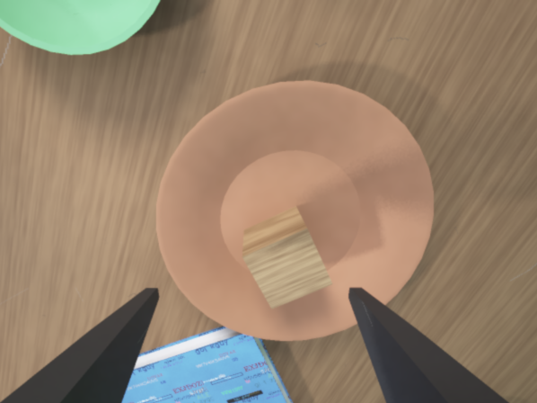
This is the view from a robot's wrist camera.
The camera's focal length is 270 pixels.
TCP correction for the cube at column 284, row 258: 1.6 centimeters right / 0.1 centimeters up
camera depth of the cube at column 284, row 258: 14.5 centimeters
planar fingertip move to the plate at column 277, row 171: 1.5 centimeters right / 4.0 centimeters up
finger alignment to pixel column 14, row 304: 17.8 centimeters left / 5.9 centimeters down
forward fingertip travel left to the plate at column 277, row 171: 6.5 centimeters
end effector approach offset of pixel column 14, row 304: 6.6 centimeters
